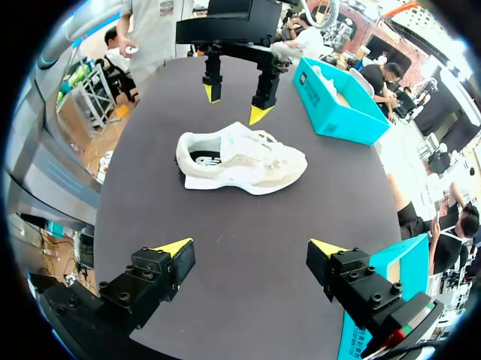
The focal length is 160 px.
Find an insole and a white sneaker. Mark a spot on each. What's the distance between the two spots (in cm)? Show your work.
Insole: at (204, 157), depth ≈ 32.6 cm
White sneaker: at (243, 157), depth ≈ 26.5 cm
Difference in the image plane ≈ 8.7 cm
Depth difference = 32.6 - 26.5 = 6.1 cm
Total distance = √(difference in the image plane² + depth difference²) = √(8.7² + 6.1²) = 10.6 cm
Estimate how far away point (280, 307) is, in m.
0.259
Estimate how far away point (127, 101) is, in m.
1.396
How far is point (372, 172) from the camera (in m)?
0.458
